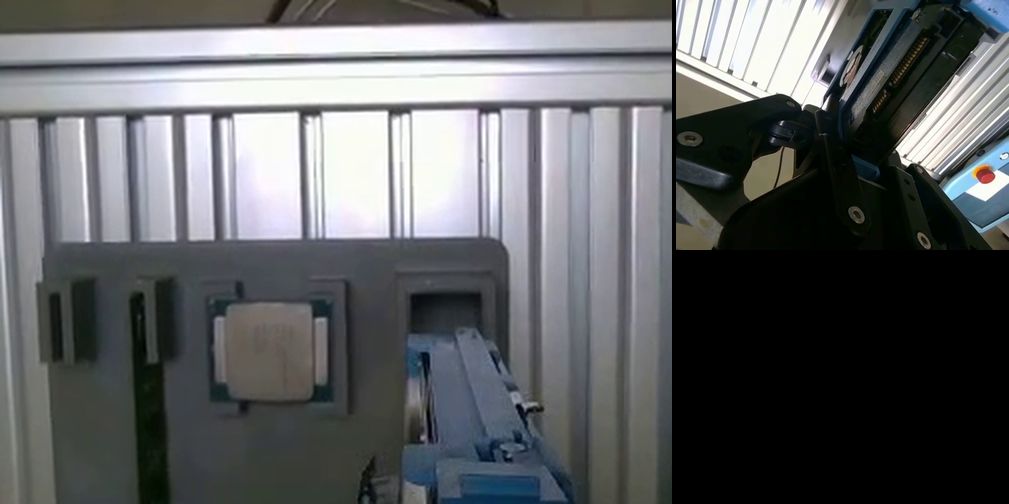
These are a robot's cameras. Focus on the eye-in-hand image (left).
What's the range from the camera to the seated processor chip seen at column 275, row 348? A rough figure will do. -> 34 centimetres
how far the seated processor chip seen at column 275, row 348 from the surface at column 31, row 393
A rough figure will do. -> 12 centimetres
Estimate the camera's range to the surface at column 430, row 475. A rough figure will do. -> 13 centimetres
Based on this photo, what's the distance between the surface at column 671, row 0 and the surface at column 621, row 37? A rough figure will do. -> 86 centimetres
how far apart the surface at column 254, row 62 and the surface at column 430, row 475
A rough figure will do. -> 26 centimetres
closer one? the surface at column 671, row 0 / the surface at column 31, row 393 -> the surface at column 31, row 393
